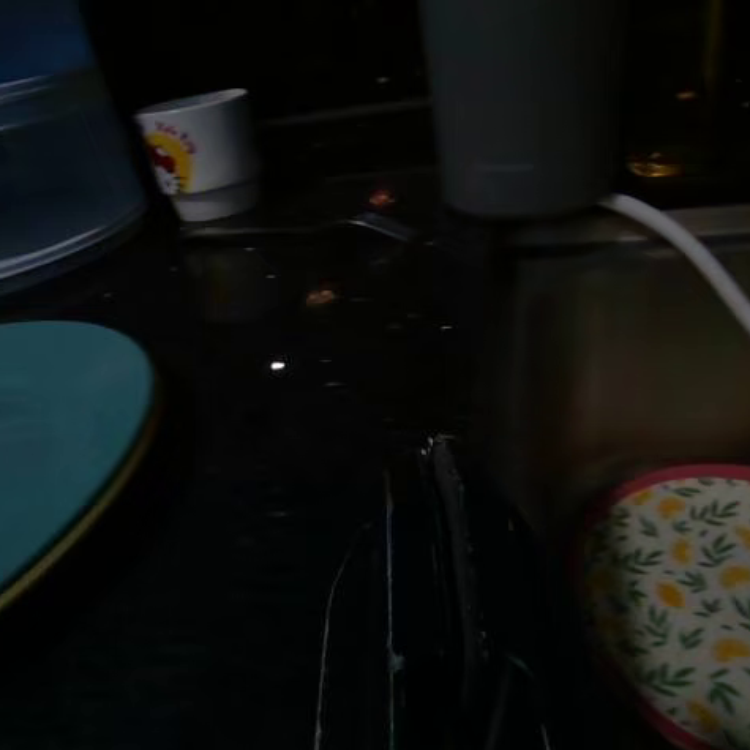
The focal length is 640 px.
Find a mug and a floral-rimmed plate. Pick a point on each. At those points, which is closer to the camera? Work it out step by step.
Mug: at (198, 138), depth ≈ 45.2 cm
Floral-rimmed plate: at (735, 580), depth ≈ 38.1 cm
Comparison: 38.1 < 45.2
Answer: floral-rimmed plate
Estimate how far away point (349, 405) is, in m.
0.241
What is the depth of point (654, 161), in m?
0.410
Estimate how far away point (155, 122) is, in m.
0.449
